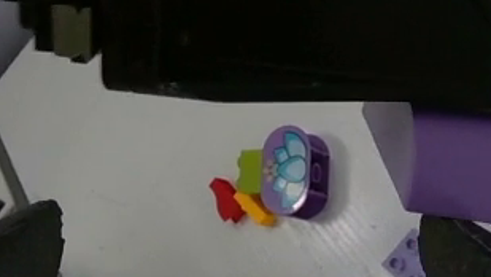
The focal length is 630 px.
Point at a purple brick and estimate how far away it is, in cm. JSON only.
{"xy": [479, 167], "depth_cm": 12.4}
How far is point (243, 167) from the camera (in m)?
0.455
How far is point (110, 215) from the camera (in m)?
0.558
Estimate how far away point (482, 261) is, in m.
0.106
